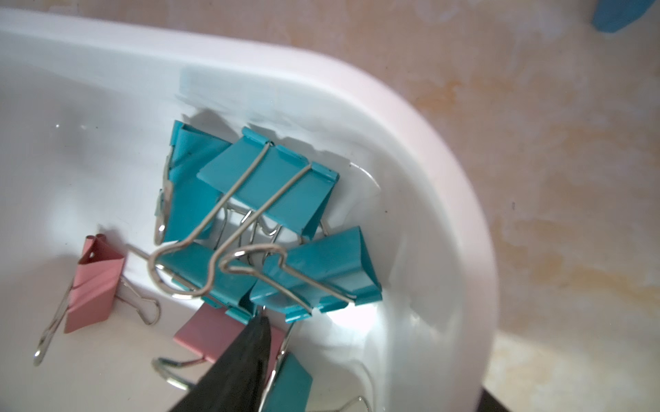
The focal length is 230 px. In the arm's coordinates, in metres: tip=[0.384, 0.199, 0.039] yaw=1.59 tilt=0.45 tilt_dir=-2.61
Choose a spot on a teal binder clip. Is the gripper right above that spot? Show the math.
Teal binder clip: pixel (186, 198)
Where the gripper would land: (339, 311)
Gap right in the picture ≈ -0.078 m
Gap up in the picture ≈ 0.051 m
Picture right, in the arm's axes = (cos(yaw), sin(yaw)) = (cos(1.59), sin(1.59)) = (-0.019, 1.000)
Picture up, in the arm's axes = (-sin(yaw), cos(yaw)) = (-1.000, -0.019)
Move = gap right · picture right + gap up · picture up = -0.078 · (-0.019, 1.000) + 0.051 · (-1.000, -0.019) = (-0.050, -0.079) m
Target = tip + move = (0.384, 0.199) + (-0.050, -0.079) = (0.334, 0.120) m
Length of the move = √((-0.050)² + (-0.079)²) = 0.093 m
Lined up (within 0.02 m)? 0.093 ≥ 0.02, so no
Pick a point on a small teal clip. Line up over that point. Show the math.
Small teal clip: pixel (333, 259)
Where the gripper would land: (339, 311)
Gap right in the picture ≈ -0.002 m
Gap up in the picture ≈ 0.026 m
Picture right, in the arm's axes = (cos(yaw), sin(yaw)) = (cos(1.59), sin(1.59)) = (-0.019, 1.000)
Picture up, in the arm's axes = (-sin(yaw), cos(yaw)) = (-1.000, -0.019)
Move = gap right · picture right + gap up · picture up = -0.002 · (-0.019, 1.000) + 0.026 · (-1.000, -0.019) = (-0.026, -0.002) m
Target = tip + move = (0.384, 0.199) + (-0.026, -0.002) = (0.358, 0.197) m
Length of the move = √((-0.026)² + (-0.002)²) = 0.026 m
Lined up to begin with (within 0.02 m)? 0.026 ≥ 0.02, so no
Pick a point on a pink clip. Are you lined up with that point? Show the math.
Pink clip: pixel (209, 332)
Where the gripper would land: (339, 311)
Gap right in the picture ≈ -0.067 m
Gap up in the picture ≈ -0.015 m
Picture right, in the arm's axes = (cos(yaw), sin(yaw)) = (cos(1.59), sin(1.59)) = (-0.019, 1.000)
Picture up, in the arm's axes = (-sin(yaw), cos(yaw)) = (-1.000, -0.019)
Move = gap right · picture right + gap up · picture up = -0.067 · (-0.019, 1.000) + (-0.015) · (-1.000, -0.019) = (0.016, -0.067) m
Target = tip + move = (0.384, 0.199) + (0.016, -0.067) = (0.400, 0.132) m
Length of the move = √(0.016² + (-0.067)²) = 0.069 m
Lined up (within 0.02 m)? 0.069 ≥ 0.02, so no
